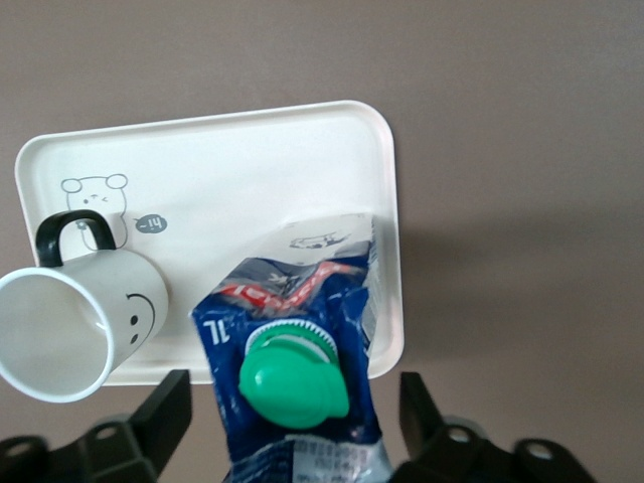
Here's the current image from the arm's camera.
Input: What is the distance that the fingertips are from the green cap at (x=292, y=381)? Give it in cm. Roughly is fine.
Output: Approximately 5 centimeters.
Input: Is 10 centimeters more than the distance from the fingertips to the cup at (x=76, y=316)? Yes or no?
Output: No.
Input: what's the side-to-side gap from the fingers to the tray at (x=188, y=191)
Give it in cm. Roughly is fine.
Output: Left: 10 centimeters.
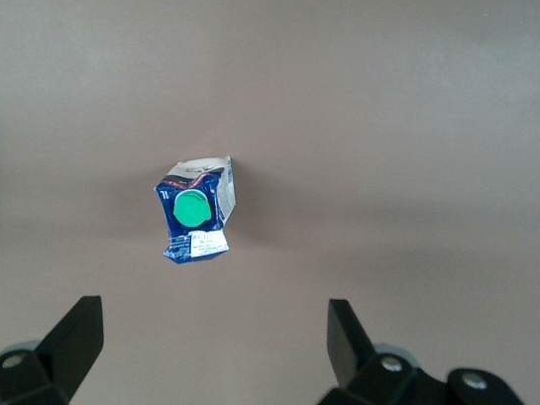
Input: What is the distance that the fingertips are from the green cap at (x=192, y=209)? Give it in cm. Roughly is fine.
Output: Approximately 19 centimeters.
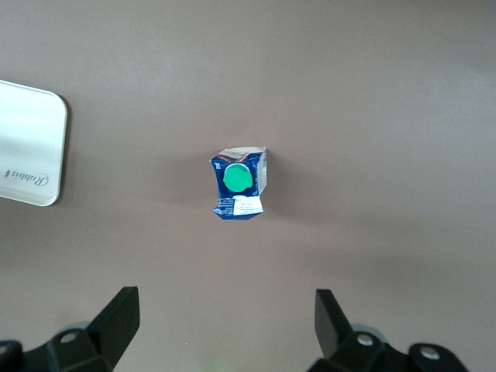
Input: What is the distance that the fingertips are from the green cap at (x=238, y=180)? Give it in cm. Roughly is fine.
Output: Approximately 20 centimeters.
